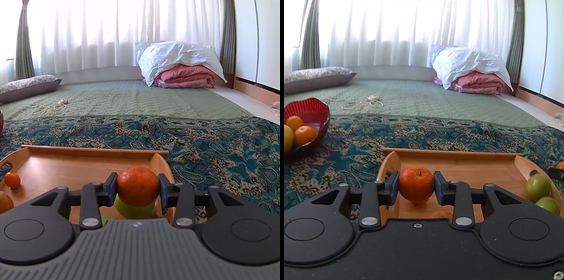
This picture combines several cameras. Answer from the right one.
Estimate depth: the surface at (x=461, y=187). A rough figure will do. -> 10 cm
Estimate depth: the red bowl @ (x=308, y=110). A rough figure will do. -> 41 cm
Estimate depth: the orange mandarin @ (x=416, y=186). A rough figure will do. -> 13 cm
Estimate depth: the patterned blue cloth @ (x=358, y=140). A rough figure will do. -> 41 cm
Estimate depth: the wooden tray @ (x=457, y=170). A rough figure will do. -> 34 cm
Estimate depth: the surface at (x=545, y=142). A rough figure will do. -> 54 cm
